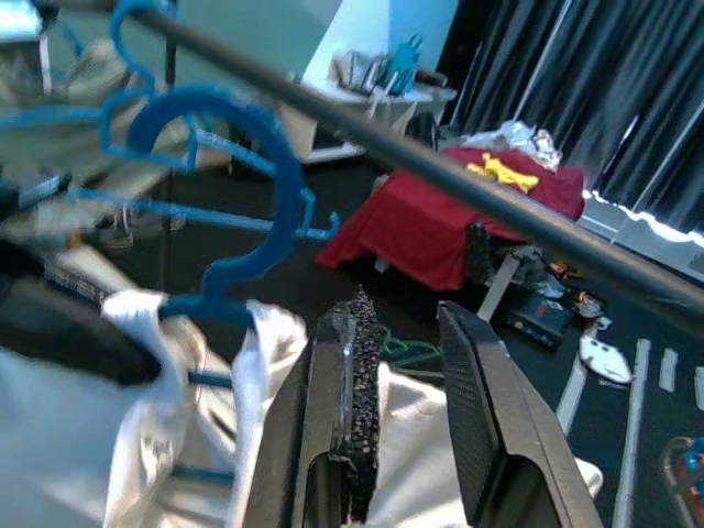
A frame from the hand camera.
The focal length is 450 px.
The camera sees the rail located at <439, 172> at a depth of 241 mm.
Of the pair the surface at <460, 263> and the surface at <347, 426>, the one farther out is the surface at <460, 263>.
As the crow flies, the surface at <86, 83> to the rail located at <439, 172> is 397 mm.
The distance from the camera to the surface at <523, 446> is 69 mm.
The distance from the camera to the surface at <253, 498> is 64 mm.
The camera sees the surface at <464, 248> at a depth of 1242 mm.
Depth-wise, of the surface at <86, 83> and the surface at <185, 156>, the nearer is the surface at <86, 83>.
The surface at <253, 498> lies at a distance from the surface at <464, 248> of about 1225 mm.
